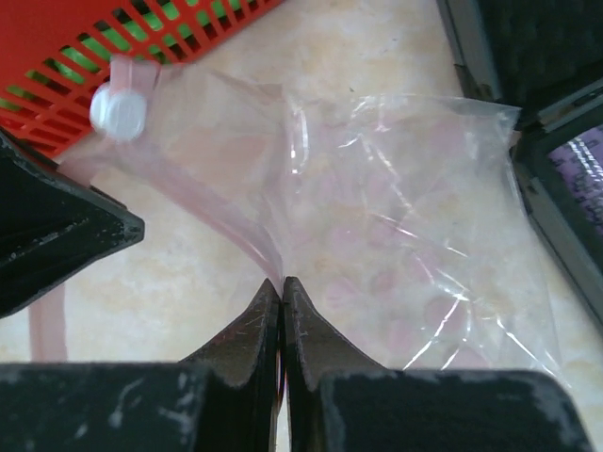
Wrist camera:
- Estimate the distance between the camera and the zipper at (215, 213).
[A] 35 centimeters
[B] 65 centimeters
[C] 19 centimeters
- [A] 35 centimeters
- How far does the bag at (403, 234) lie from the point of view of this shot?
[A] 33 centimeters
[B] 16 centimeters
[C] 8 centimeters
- [A] 33 centimeters
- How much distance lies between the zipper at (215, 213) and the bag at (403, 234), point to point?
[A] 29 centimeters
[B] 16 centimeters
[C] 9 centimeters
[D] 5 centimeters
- [B] 16 centimeters
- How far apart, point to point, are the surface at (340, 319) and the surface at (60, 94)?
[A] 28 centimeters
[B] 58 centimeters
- [A] 28 centimeters
